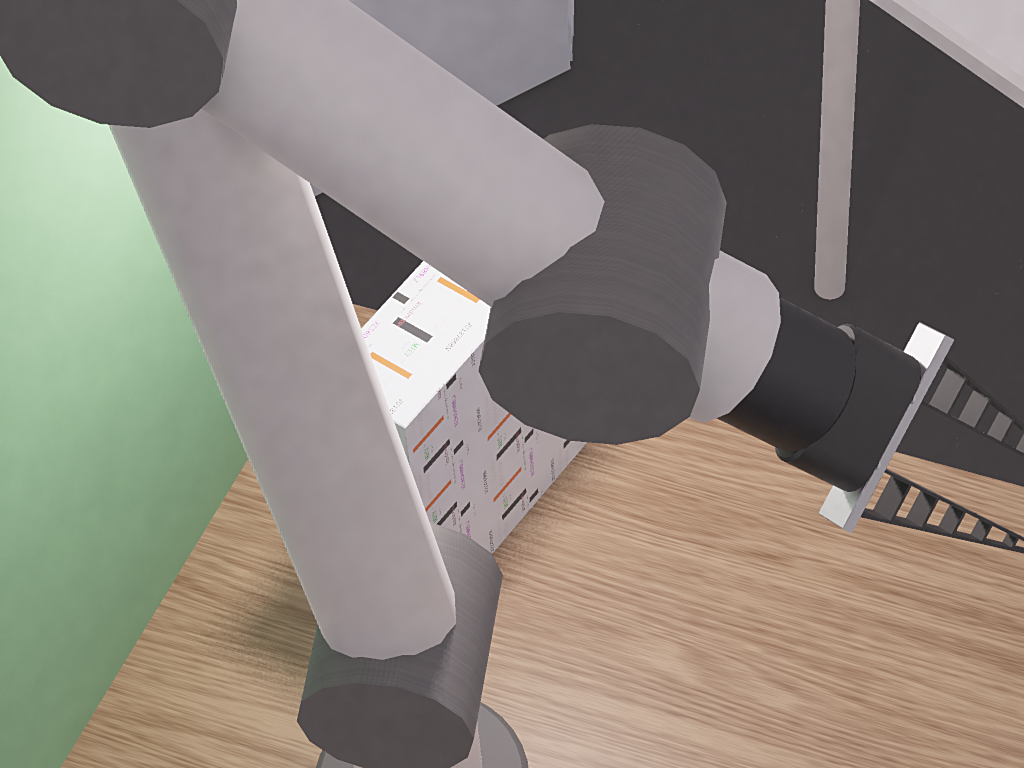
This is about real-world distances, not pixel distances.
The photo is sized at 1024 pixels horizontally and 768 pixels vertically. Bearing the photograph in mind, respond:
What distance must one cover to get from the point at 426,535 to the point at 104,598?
0.316m

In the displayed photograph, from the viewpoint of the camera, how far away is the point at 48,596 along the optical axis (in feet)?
5.971

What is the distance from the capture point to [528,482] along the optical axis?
6.508ft

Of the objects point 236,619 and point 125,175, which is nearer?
point 125,175

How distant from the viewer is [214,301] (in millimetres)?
1453

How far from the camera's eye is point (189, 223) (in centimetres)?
140.8

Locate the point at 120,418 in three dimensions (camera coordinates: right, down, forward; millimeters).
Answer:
(-221, 19, 1834)

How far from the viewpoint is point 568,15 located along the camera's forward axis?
3.112m

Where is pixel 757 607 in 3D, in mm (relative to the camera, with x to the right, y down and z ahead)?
(148, 134, 1957)

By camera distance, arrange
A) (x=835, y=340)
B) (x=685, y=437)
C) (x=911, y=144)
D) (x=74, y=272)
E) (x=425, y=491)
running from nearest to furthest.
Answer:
(x=835, y=340), (x=74, y=272), (x=425, y=491), (x=685, y=437), (x=911, y=144)

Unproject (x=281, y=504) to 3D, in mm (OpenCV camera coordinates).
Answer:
(-112, 59, 1588)

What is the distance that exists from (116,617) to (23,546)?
16.6cm

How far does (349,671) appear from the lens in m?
1.686

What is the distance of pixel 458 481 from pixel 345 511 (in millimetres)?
313

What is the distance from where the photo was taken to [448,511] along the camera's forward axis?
6.236 ft

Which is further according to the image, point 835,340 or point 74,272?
point 74,272

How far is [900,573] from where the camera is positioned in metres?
1.966

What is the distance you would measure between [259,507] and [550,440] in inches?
7.43

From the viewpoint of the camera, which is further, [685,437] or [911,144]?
[911,144]

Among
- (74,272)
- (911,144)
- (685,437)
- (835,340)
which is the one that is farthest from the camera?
(911,144)

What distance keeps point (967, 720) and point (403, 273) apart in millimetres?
1212

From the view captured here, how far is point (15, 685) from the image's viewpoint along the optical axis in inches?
71.54

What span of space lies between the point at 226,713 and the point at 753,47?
4.580 ft
